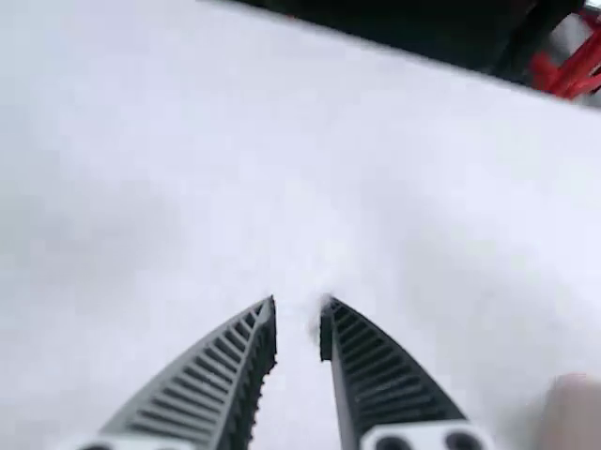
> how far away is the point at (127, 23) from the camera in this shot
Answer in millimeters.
312 millimeters
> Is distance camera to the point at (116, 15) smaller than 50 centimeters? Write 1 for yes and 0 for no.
1
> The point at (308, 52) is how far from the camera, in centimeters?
32.7 centimeters
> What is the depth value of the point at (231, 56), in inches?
12.4 inches
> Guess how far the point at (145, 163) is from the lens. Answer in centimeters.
26.6 centimeters
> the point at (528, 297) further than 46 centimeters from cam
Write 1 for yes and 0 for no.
0
